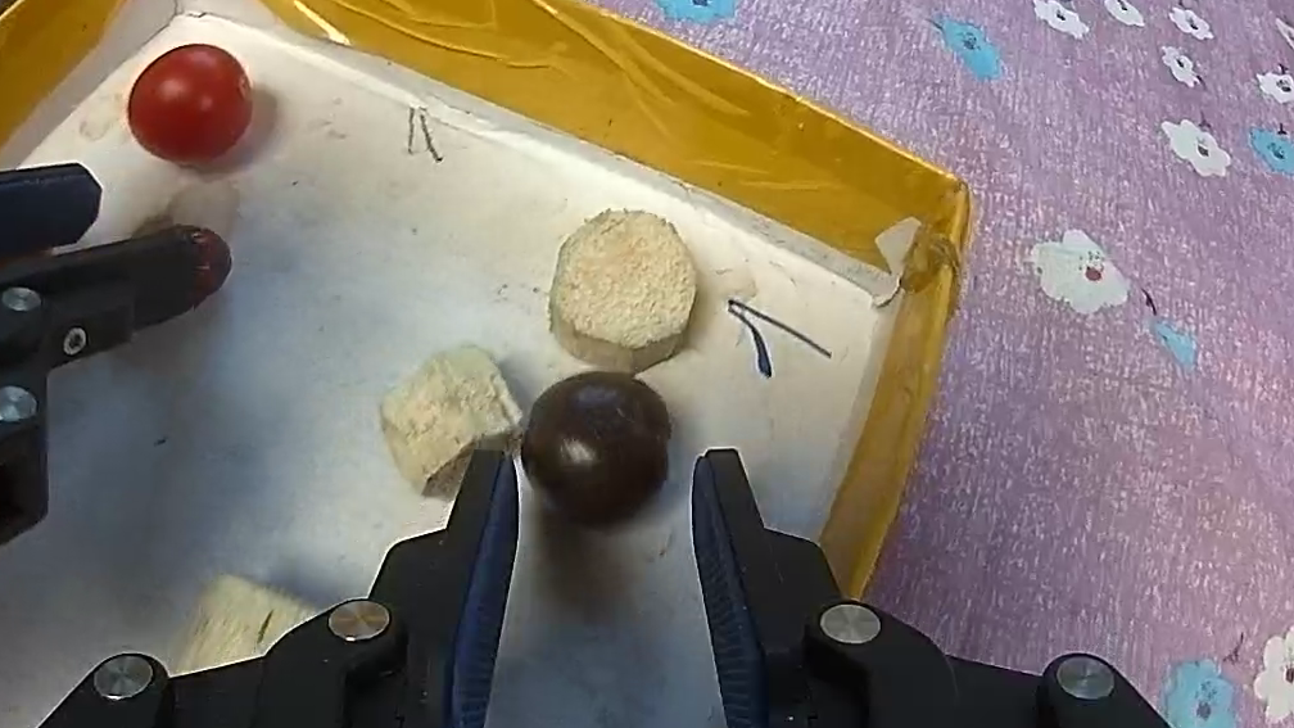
(1) Scanning the photo from top to bottom, do you reach the dark brown round fruit at (x=597, y=447) after the red tomato at (x=189, y=103)?
Solution: yes
(2) If the image's left-right axis were kept as is, which side of the red tomato at (x=189, y=103) would the dark brown round fruit at (x=597, y=447) be on: right or left?
Solution: right
